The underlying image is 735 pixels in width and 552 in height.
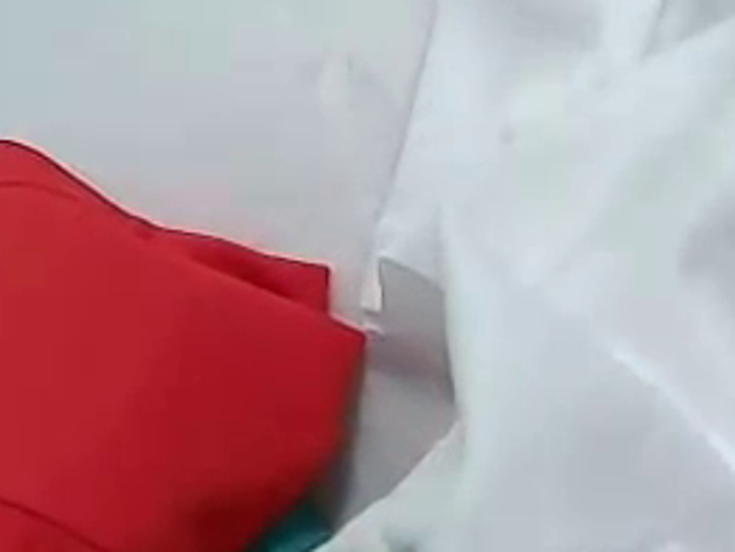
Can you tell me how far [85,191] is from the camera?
0.271 m

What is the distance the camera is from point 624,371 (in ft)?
0.491

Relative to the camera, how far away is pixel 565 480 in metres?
0.145

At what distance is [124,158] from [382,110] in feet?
0.222

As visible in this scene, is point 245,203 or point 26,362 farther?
point 245,203

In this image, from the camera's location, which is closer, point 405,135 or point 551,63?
point 551,63

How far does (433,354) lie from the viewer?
23.9cm

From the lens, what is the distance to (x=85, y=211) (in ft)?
0.839

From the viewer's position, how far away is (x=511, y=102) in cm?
21.4

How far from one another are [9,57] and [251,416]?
12.3 cm

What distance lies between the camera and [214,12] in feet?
0.898

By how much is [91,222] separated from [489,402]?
128 millimetres

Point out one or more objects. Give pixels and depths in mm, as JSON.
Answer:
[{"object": "red shirt", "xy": [23, 460], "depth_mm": 221}]

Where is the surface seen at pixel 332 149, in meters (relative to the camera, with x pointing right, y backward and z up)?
(-0.007, -0.255, 0.024)

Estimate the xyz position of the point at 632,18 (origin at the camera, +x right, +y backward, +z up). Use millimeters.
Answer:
(42, -203, 40)

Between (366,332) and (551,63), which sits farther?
(366,332)

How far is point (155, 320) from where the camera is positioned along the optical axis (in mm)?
236

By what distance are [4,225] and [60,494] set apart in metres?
0.060
